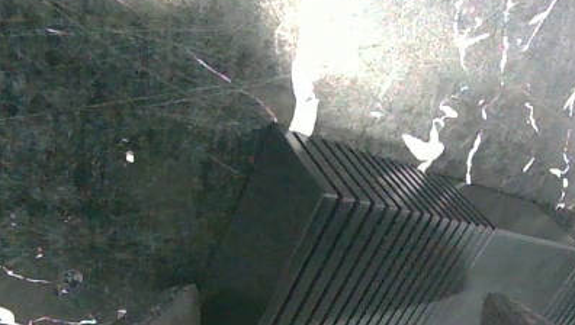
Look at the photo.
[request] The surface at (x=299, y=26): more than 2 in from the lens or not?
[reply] Yep
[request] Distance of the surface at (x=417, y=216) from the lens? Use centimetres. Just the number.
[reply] 13.3
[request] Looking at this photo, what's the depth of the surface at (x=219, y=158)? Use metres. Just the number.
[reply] 0.138
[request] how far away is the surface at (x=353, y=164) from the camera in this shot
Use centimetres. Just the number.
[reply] 13.9
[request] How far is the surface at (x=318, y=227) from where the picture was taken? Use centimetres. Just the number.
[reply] 12.5
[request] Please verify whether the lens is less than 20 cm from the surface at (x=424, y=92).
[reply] Yep
